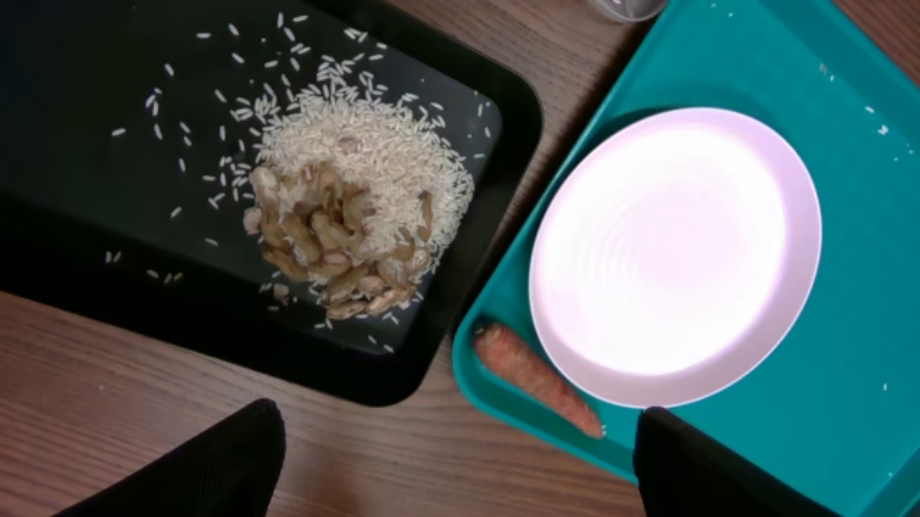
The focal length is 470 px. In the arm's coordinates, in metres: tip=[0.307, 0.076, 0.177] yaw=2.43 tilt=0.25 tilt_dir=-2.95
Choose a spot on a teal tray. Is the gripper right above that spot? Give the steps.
Teal tray: pixel (863, 358)
Going straight down, the gripper lands at: (411, 244)
Error right in the picture ≈ 0.332 m
Error up in the picture ≈ -0.098 m
Picture right, in the arm's axes = (cos(yaw), sin(yaw)) = (cos(2.43), sin(2.43)) = (-0.757, 0.653)
Picture up, in the arm's axes = (-sin(yaw), cos(yaw)) = (-0.653, -0.757)
Move = error right × picture right + error up × picture up = 0.332 × (-0.757, 0.653) + (-0.098) × (-0.653, -0.757) = (-0.187, 0.291) m
Goal = tip + move = (0.307, 0.076) + (-0.187, 0.291) = (0.120, 0.367) m
Length of the move = √((-0.187)² + 0.291²) = 0.346 m
Lined up (within 0.02 m)? 0.346 ≥ 0.02, so no
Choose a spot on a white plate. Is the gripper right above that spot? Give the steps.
White plate: pixel (676, 252)
Going straight down, the gripper lands at: (411, 244)
Error right in the picture ≈ 0.164 m
Error up in the picture ≈ -0.011 m
Picture right, in the arm's axes = (cos(yaw), sin(yaw)) = (cos(2.43), sin(2.43)) = (-0.757, 0.653)
Picture up, in the arm's axes = (-sin(yaw), cos(yaw)) = (-0.653, -0.757)
Move = error right × picture right + error up × picture up = 0.164 × (-0.757, 0.653) + (-0.011) × (-0.653, -0.757) = (-0.117, 0.115) m
Goal = tip + move = (0.307, 0.076) + (-0.117, 0.115) = (0.190, 0.191) m
Length of the move = √((-0.117)² + 0.115²) = 0.164 m
Lined up (within 0.02 m)? 0.164 ≥ 0.02, so no
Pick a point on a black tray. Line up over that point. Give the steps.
Black tray: pixel (86, 246)
Going straight down, the gripper lands at: (411, 244)
Error right in the picture ≈ -0.169 m
Error up in the picture ≈ 0.000 m
Picture right, in the arm's axes = (cos(yaw), sin(yaw)) = (cos(2.43), sin(2.43)) = (-0.757, 0.653)
Picture up, in the arm's axes = (-sin(yaw), cos(yaw)) = (-0.653, -0.757)
Move = error right × picture right + error up × picture up = -0.169 × (-0.757, 0.653) + 0.000 × (-0.653, -0.757) = (0.128, -0.110) m
Goal = tip + move = (0.307, 0.076) + (0.128, -0.110) = (0.435, -0.034) m
Length of the move = √(0.128² + (-0.110)²) = 0.169 m
Lined up to begin with (within 0.02 m)? 0.169 ≥ 0.02, so no
